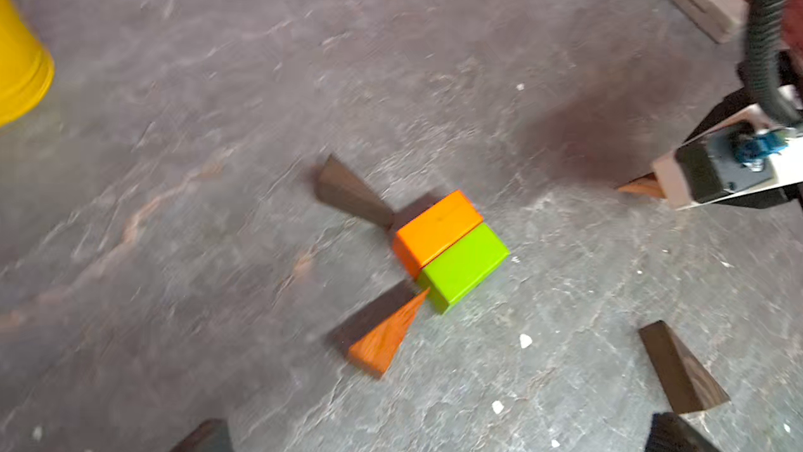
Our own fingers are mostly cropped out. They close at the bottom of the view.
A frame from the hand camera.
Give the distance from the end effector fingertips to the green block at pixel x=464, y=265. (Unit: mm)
204 millimetres
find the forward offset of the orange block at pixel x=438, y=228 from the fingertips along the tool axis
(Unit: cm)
20.2 centimetres
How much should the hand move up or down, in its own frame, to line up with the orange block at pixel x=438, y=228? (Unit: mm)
down: 70 millimetres
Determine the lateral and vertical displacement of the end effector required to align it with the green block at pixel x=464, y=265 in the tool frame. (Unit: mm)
right: 17 millimetres, then down: 88 millimetres
